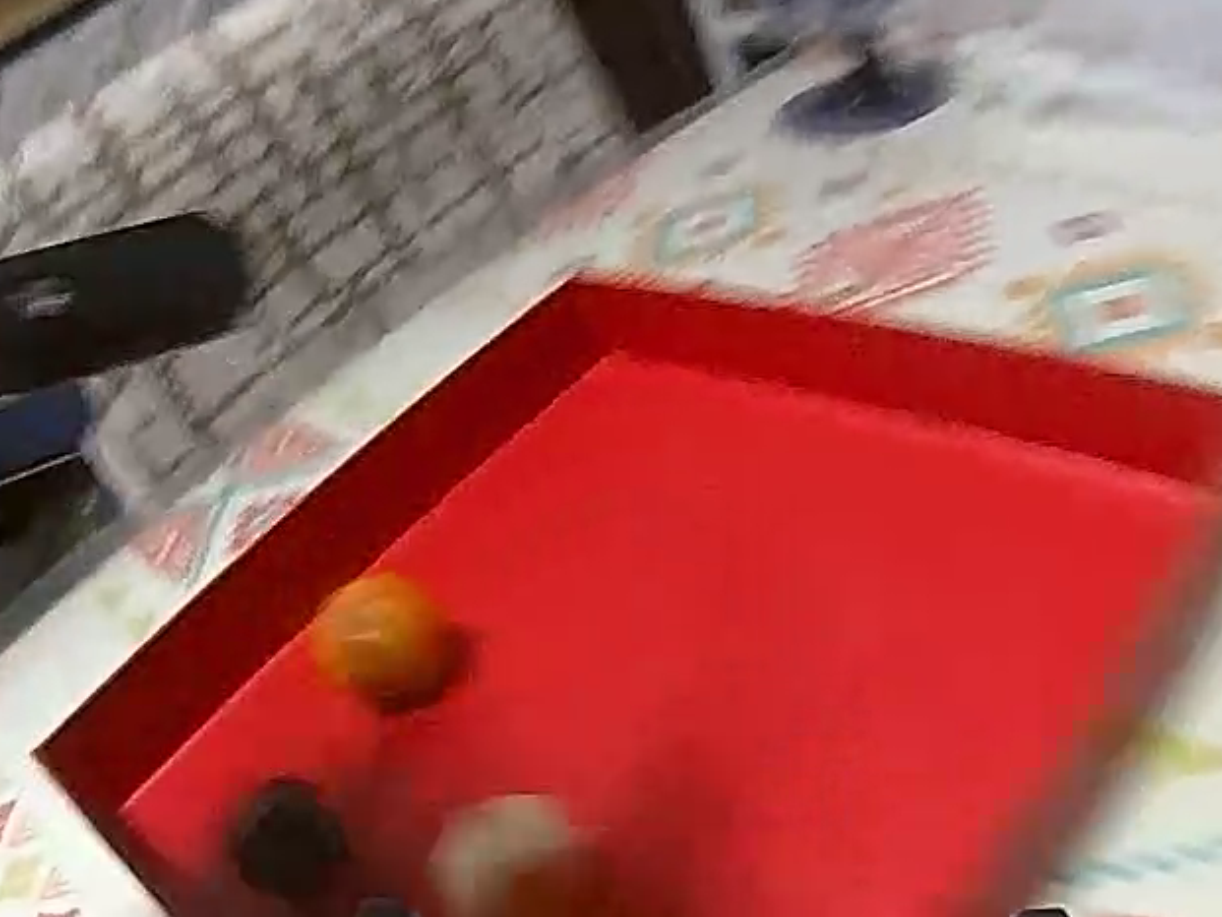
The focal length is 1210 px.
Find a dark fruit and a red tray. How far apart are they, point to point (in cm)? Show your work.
Dark fruit: at (294, 851), depth: about 26.7 cm
Red tray: at (819, 601), depth: about 29.7 cm
Offset across the image: about 13.7 cm
Depth offset = 29.7 - 26.7 = 3.0 cm
Straight-line distance = sqrt(offset across the image^2 + depth offset^2) = sqrt(13.7^2 + 3.0^2) = 14.0 cm
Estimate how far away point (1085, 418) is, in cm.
29.3
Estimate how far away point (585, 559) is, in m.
0.334
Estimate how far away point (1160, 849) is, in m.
0.224
